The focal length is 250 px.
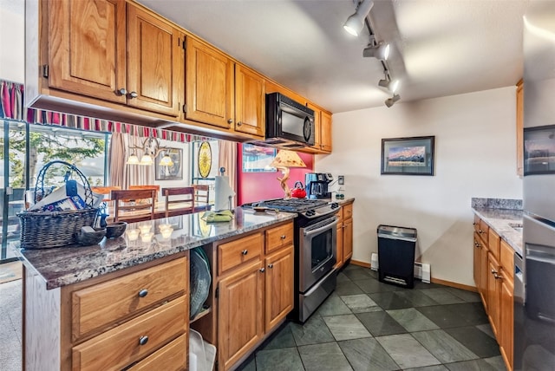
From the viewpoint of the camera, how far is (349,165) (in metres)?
3.65

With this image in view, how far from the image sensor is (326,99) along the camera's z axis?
3076 mm

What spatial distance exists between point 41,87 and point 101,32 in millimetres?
407

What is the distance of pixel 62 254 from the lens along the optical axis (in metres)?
1.01

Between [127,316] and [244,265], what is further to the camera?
[244,265]

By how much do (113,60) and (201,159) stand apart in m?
4.71

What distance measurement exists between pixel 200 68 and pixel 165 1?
0.43m

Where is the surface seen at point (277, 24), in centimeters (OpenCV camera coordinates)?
(0, -102, 156)

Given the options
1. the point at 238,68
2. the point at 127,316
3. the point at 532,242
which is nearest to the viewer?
the point at 532,242

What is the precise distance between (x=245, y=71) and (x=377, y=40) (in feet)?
3.47

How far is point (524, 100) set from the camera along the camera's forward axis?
814 mm

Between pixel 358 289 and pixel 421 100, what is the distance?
2.43 meters

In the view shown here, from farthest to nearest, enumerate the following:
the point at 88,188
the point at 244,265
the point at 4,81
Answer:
the point at 4,81
the point at 244,265
the point at 88,188

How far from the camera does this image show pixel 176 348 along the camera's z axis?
1.15m

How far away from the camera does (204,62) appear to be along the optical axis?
5.81ft

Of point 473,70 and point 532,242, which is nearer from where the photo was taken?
point 532,242

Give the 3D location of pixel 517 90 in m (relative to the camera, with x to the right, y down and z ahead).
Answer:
(2.48, -0.98, 2.55)

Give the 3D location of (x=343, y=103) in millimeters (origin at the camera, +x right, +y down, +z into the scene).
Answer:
(871, -1076, 3244)

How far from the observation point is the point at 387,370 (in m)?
1.65

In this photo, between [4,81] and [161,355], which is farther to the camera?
[4,81]

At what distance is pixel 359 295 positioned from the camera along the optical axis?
2678mm

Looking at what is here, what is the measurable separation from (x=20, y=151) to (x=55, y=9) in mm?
3719

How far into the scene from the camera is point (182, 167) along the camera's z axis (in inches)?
231
